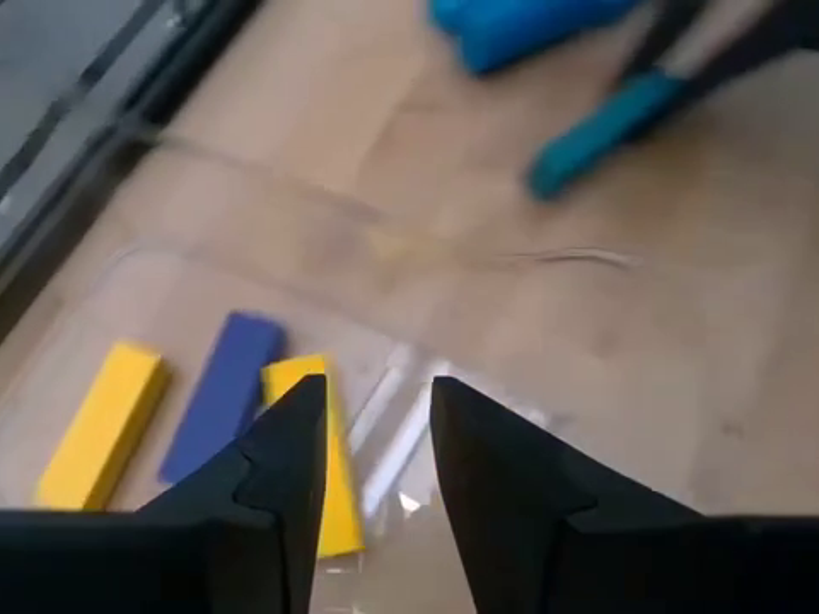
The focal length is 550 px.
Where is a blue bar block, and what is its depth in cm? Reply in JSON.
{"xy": [227, 399], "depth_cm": 22.0}
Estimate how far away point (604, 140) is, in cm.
23.3
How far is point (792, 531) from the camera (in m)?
0.035
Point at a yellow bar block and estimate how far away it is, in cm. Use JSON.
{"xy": [87, 466], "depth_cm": 22.2}
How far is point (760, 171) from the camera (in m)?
0.237
